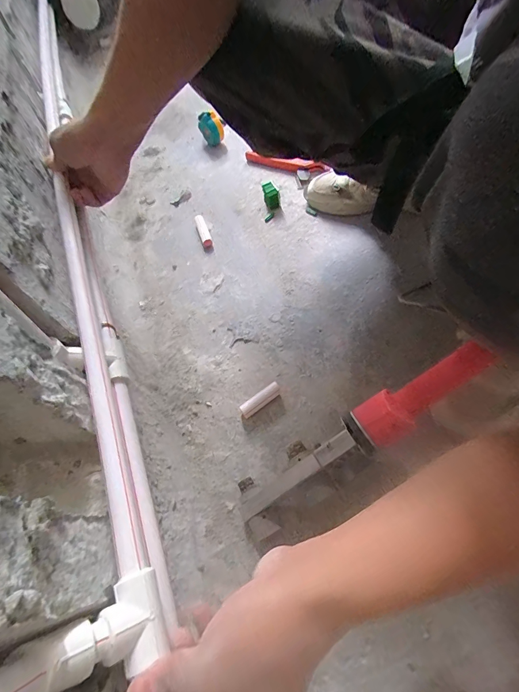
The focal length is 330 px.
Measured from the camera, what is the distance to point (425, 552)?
0.671 ft

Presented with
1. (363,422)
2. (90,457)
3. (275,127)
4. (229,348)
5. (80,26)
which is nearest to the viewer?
(90,457)

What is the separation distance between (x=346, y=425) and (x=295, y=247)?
407 millimetres

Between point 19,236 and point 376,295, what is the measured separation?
1.692 ft

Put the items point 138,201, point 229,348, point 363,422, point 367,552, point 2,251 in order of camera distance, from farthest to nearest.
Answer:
point 138,201, point 229,348, point 363,422, point 2,251, point 367,552

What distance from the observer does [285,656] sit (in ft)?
0.574

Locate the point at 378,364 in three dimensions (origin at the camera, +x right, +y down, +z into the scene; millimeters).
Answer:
(186, 29, 516)

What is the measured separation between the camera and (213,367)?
0.539 metres

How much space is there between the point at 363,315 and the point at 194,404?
320mm

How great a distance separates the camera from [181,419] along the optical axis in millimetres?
492

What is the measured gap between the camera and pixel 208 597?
0.364 meters

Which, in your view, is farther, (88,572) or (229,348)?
(229,348)

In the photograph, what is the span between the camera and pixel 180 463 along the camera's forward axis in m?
0.456

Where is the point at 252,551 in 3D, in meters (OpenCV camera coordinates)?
(-0.008, 0.247, 0.398)

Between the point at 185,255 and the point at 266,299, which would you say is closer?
the point at 266,299

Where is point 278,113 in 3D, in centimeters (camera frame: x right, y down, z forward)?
(2.3, -28.6, 40.6)

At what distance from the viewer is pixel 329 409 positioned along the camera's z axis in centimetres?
49.1

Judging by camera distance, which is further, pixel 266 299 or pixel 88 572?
pixel 266 299

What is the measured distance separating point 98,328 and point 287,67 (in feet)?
1.213

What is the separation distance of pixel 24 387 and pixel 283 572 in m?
0.208

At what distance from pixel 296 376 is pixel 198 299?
0.236 meters

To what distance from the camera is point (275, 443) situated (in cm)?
47.0

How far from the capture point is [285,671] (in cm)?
17.3
